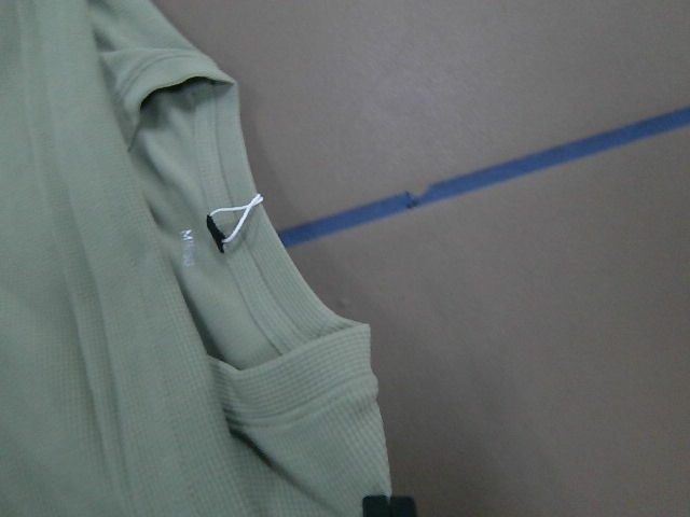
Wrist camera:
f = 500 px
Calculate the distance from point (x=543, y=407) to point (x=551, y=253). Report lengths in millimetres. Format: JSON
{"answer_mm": 72}
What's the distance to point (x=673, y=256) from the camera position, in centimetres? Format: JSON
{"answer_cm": 23.2}
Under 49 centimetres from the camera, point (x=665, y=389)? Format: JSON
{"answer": true}
